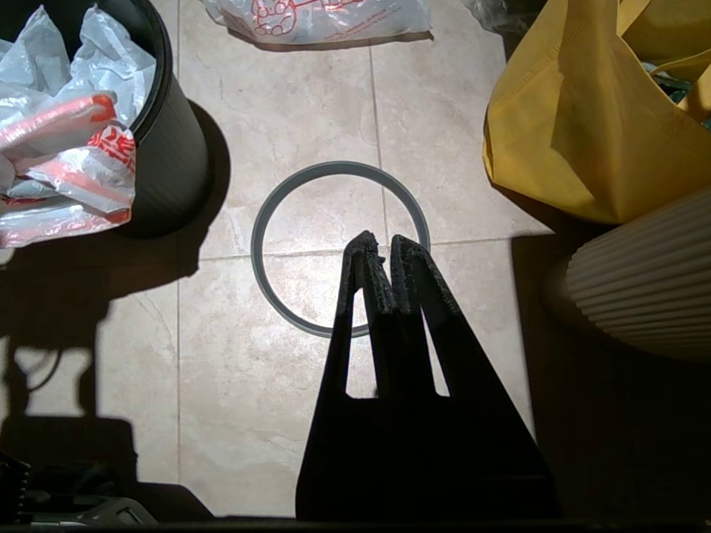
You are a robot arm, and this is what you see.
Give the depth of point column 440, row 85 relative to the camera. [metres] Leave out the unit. 0.762
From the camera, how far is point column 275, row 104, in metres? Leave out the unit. 0.741
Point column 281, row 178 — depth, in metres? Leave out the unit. 0.715
